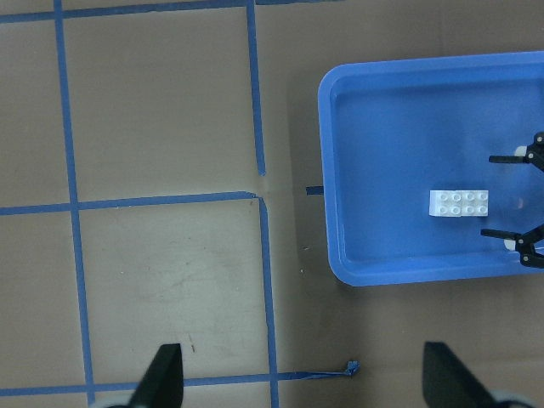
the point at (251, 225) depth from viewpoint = 50.5 cm
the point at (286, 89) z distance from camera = 49.7 cm
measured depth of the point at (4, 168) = 50.3 cm
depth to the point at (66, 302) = 51.1 cm
